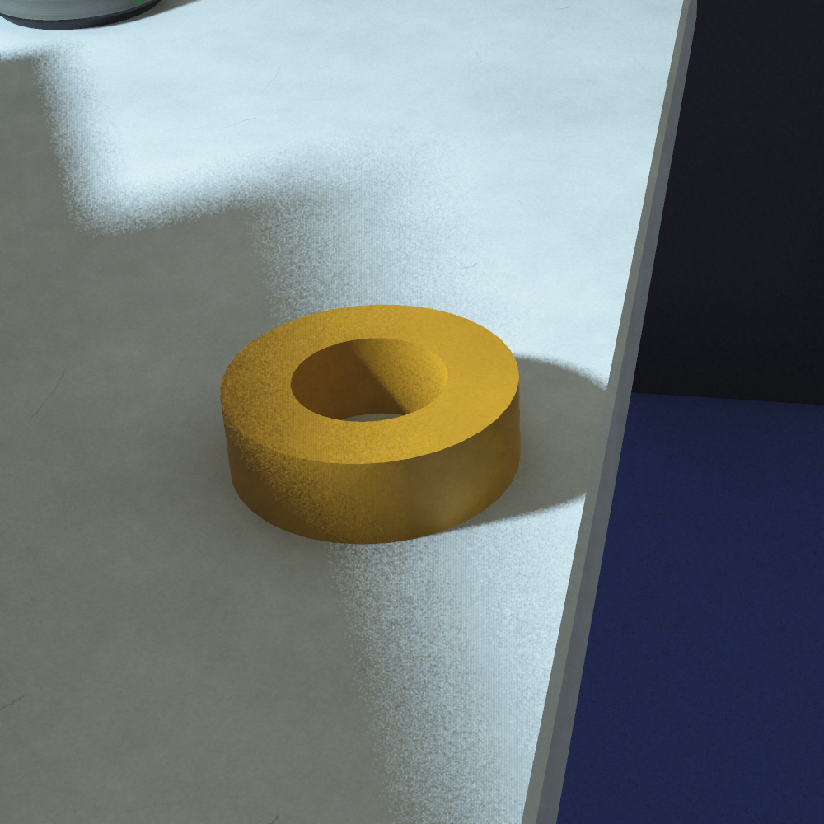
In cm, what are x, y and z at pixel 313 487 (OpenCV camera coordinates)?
(-1.9, 1.4, 31.7)

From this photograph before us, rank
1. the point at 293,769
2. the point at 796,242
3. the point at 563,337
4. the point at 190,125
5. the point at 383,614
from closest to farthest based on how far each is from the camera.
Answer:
the point at 293,769 → the point at 383,614 → the point at 563,337 → the point at 190,125 → the point at 796,242

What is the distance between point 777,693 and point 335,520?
1139 millimetres

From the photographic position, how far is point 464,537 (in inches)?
12.71

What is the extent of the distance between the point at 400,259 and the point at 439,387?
0.08 meters

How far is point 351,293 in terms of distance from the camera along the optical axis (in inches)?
16.02

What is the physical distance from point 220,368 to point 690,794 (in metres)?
1.01

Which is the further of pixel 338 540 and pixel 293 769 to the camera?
pixel 338 540

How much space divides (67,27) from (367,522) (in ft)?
1.04

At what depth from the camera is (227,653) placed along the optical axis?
298 millimetres

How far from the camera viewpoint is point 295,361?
34.5 centimetres

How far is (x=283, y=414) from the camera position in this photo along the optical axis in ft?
1.07

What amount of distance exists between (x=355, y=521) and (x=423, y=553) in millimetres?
15

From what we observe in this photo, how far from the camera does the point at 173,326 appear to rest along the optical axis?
0.40 metres

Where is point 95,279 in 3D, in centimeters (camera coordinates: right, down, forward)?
(-8.0, -3.3, 42.0)

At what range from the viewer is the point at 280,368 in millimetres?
342

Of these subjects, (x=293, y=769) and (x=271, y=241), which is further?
(x=271, y=241)

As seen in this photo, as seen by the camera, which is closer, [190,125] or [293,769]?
[293,769]

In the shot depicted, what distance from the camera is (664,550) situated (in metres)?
1.56

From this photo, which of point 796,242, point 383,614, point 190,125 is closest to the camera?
point 383,614

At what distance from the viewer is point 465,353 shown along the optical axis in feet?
1.13

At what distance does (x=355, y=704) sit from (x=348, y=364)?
91 millimetres

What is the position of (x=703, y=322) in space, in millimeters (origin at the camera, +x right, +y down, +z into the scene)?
(302, -93, 1723)
